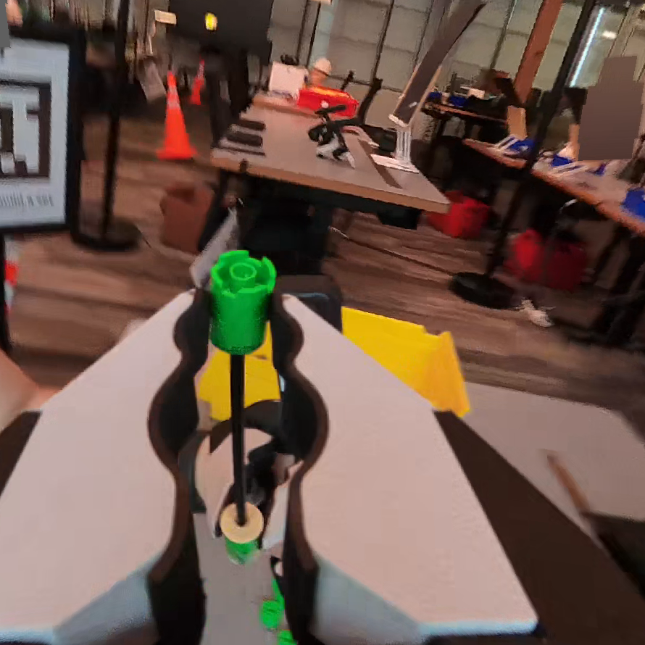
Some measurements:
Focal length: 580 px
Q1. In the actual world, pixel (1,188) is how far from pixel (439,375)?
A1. approx 27.6 inches

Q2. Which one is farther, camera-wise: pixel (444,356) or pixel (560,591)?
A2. I'd go with pixel (444,356).

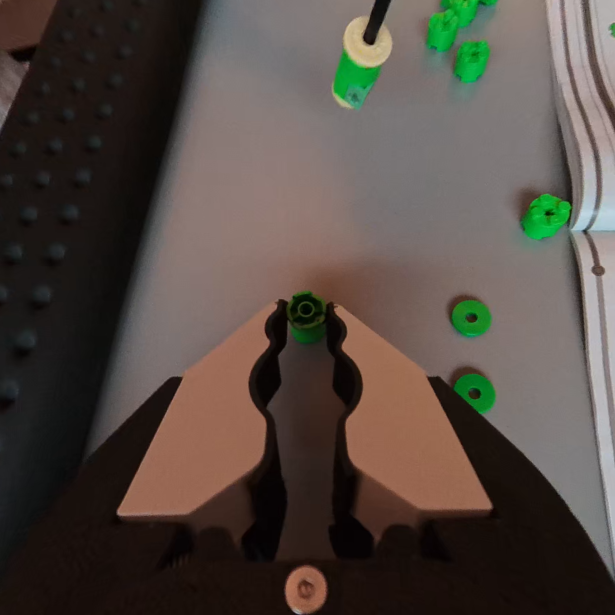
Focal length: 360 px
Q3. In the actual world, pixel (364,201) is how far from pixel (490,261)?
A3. approx 2.6 inches

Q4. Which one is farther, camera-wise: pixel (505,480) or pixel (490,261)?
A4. I'd go with pixel (490,261).

